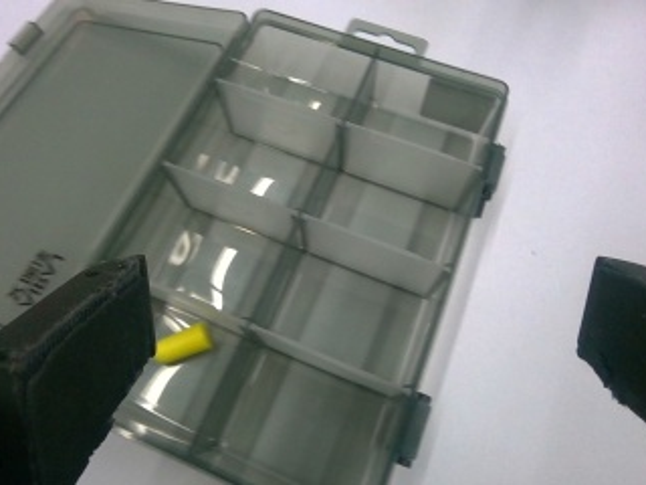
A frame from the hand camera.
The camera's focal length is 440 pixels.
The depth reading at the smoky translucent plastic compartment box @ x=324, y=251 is 20.4 cm.
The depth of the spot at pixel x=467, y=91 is 21.1 cm.
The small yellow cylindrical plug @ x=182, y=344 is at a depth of 18.8 cm.
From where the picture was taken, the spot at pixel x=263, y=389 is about 19.3 cm away.
